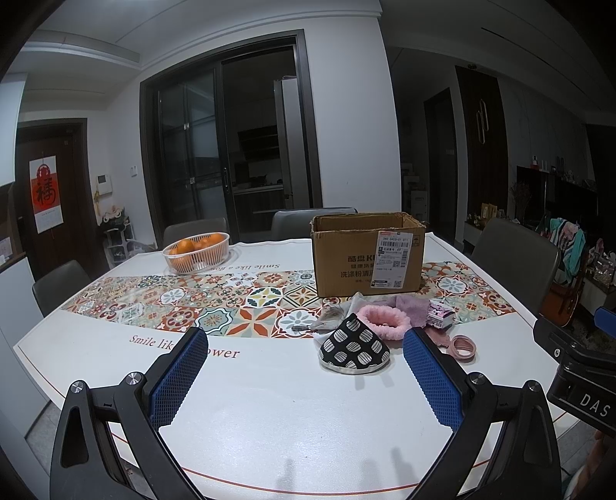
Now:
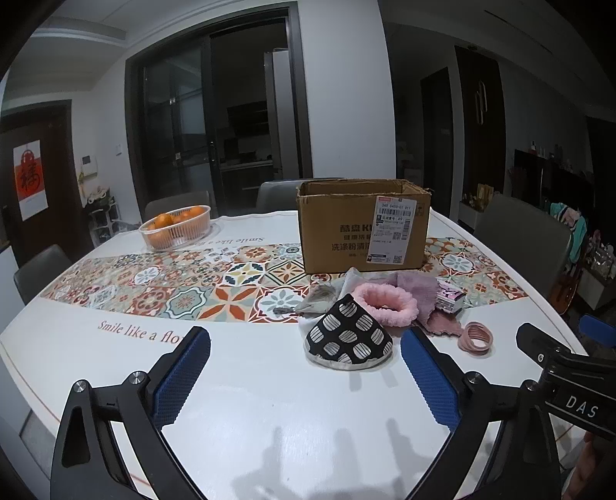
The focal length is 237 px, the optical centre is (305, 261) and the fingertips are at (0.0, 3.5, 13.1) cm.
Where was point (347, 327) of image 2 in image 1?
[352, 339]
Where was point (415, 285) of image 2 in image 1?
[410, 305]
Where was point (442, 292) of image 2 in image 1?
[432, 311]
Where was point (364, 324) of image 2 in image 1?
[366, 336]
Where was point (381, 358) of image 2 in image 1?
[380, 364]
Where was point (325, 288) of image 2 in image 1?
[335, 309]
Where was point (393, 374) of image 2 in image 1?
[390, 377]
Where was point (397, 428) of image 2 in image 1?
[396, 426]
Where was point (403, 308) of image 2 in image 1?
[399, 325]
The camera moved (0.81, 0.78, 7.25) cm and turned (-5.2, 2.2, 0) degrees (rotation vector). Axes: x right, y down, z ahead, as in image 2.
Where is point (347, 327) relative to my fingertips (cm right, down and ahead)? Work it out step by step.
In image 1: (352, 339)
Lens distortion: too large to triangulate
Depth: about 23.5 cm
Right of the camera: about 4.3 cm
Down from the camera: about 6.8 cm
From the fingertips = (right, down, depth) - fingertips = (4.3, 6.8, 23.5) - (0.0, 3.5, 13.1) = (4.3, 3.3, 10.4) cm
Between the fingers? no
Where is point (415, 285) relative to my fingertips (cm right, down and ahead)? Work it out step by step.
In image 1: (410, 305)
Lens distortion: too large to triangulate
Depth: about 31.6 cm
Right of the camera: about 16.0 cm
Down from the camera: about 3.4 cm
From the fingertips = (right, down, depth) - fingertips = (16.0, 3.4, 31.6) - (0.0, 3.5, 13.1) = (16.0, -0.1, 18.5) cm
Between the fingers? no
